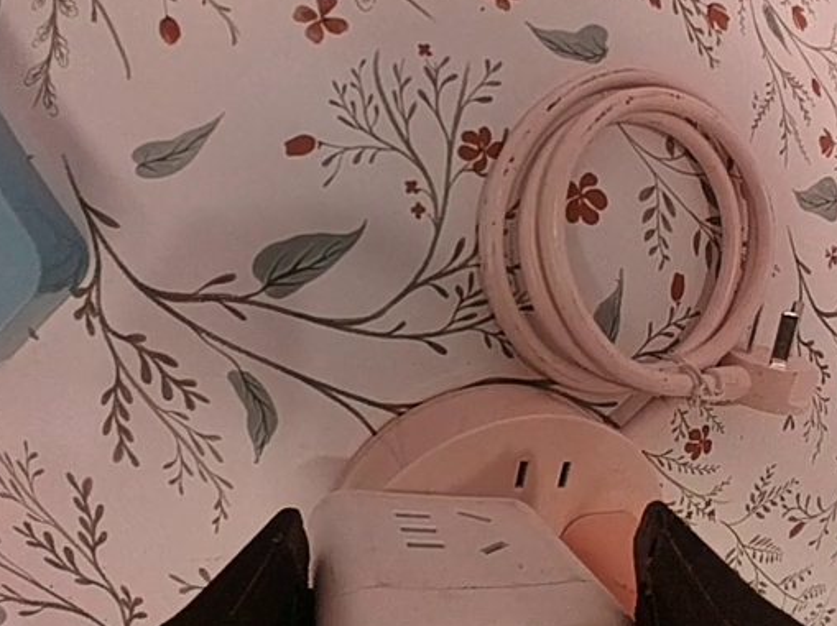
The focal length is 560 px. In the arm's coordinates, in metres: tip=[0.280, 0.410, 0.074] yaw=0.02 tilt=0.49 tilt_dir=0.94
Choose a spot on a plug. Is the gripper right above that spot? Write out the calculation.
Plug: pixel (781, 378)
Going straight down, the gripper lands at: (420, 457)
Gap right in the picture ≈ 0.127 m
Gap up in the picture ≈ 0.001 m
Picture right, in the arm's axes = (cos(yaw), sin(yaw)) = (cos(0.02), sin(0.02)) = (1.000, 0.020)
Picture up, in the arm's axes = (-sin(yaw), cos(yaw)) = (-0.020, 1.000)
Move = gap right × picture right + gap up × picture up = 0.127 × (1.000, 0.020) + 0.001 × (-0.020, 1.000) = (0.127, 0.004) m
New position = tip + move = (0.280, 0.410) + (0.127, 0.004) = (0.407, 0.414) m
Distance to move = √(0.127² + 0.004²) = 0.127 m
Lined up (within 0.02 m)? 0.127 ≥ 0.02, so no
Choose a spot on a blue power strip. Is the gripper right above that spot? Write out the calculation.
Blue power strip: pixel (10, 250)
Going straight down, the gripper lands at: (420, 457)
Gap right in the picture ≈ -0.092 m
Gap up in the picture ≈ 0.055 m
Picture right, in the arm's axes = (cos(yaw), sin(yaw)) = (cos(0.02), sin(0.02)) = (1.000, 0.020)
Picture up, in the arm's axes = (-sin(yaw), cos(yaw)) = (-0.020, 1.000)
Move = gap right × picture right + gap up × picture up = -0.092 × (1.000, 0.020) + 0.055 × (-0.020, 1.000) = (-0.093, 0.053) m
New position = tip + move = (0.280, 0.410) + (-0.093, 0.053) = (0.187, 0.463) m
Distance to move = √((-0.093)² + 0.053²) = 0.107 m
Lined up (within 0.02 m)? 0.107 ≥ 0.02, so no
